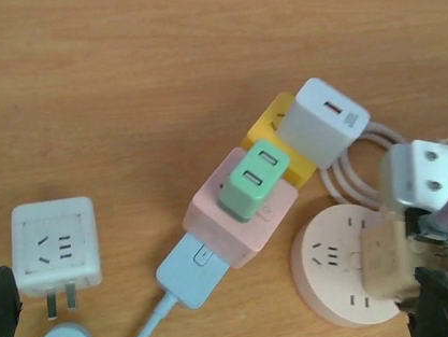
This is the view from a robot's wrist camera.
Query: If a printed copy of the photo were rotated by 180 degrees twice, where would the white charger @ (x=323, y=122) be, right or left?
Result: right
Query: Would the left arm have the shorter reach to the white charger, if arms stood at the photo's left and right edges?
Result: no
